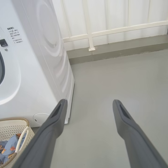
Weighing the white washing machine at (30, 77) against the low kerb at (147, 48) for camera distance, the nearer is the white washing machine.
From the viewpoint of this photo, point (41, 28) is 17 inches away.
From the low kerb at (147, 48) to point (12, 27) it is 43 inches.
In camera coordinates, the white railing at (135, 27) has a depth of 42 inches.
